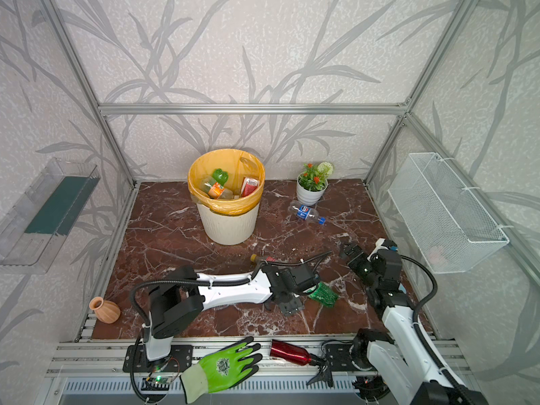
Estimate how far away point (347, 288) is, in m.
0.90
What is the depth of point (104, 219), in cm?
104.3
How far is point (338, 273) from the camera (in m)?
0.93
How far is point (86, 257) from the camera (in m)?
0.93
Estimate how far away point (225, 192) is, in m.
0.94
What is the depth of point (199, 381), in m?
0.70
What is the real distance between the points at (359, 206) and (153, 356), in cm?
99.3
